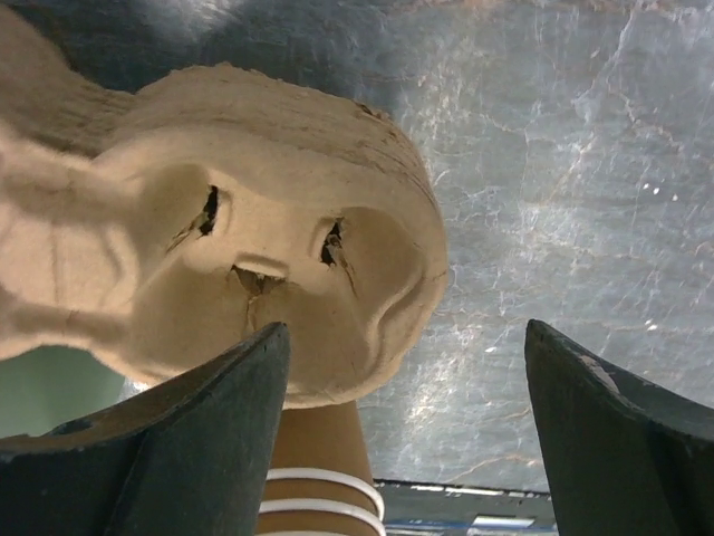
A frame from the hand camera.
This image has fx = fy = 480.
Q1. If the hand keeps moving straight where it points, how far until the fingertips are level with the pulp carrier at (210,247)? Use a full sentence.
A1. For the fingertips to be even with the pulp carrier at (210,247), the arm must advance 0.035 meters.

